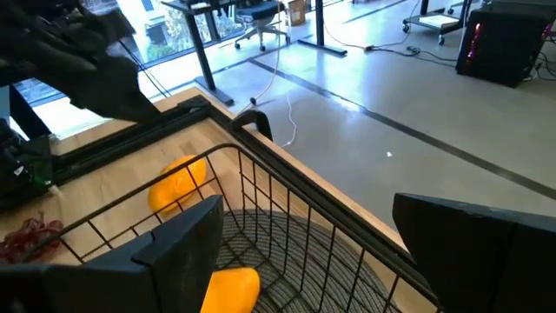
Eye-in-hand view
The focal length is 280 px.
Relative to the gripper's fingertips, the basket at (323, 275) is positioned one inch to the right, seven inches down and six inches forward.
